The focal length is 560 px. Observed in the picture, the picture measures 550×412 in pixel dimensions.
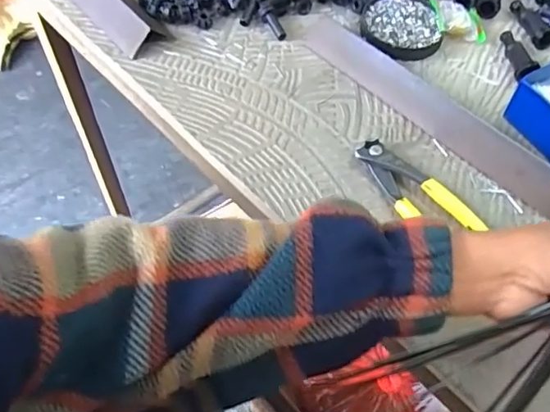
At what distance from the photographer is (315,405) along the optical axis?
1034 millimetres

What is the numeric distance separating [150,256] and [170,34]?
341 mm

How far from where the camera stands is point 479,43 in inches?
22.93

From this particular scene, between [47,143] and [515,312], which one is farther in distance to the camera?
[47,143]

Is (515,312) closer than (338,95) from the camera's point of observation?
Yes

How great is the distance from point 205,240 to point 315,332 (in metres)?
0.077

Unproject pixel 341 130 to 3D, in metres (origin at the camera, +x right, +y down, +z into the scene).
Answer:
(0.059, -0.067, 0.498)

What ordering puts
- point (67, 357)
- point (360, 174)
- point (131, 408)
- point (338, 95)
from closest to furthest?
point (67, 357)
point (131, 408)
point (360, 174)
point (338, 95)

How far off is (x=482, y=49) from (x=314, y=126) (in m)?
0.216

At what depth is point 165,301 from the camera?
0.963 ft

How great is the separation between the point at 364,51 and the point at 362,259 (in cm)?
30.7

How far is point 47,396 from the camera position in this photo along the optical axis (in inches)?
11.10

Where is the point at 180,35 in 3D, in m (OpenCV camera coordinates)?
(-0.093, -0.169, 0.566)

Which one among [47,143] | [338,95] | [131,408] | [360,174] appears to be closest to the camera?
[131,408]

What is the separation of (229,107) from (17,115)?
133.3cm

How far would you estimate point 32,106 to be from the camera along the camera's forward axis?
5.442 feet

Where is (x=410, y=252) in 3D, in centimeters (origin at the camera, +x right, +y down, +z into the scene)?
(7.3, 2.5, 30.0)

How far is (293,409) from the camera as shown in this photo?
3.460 feet

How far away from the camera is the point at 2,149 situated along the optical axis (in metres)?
1.582

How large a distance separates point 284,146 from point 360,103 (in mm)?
91

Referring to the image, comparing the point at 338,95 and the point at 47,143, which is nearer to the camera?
the point at 338,95

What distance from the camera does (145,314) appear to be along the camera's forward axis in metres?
0.288

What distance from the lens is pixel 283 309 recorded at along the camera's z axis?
287mm
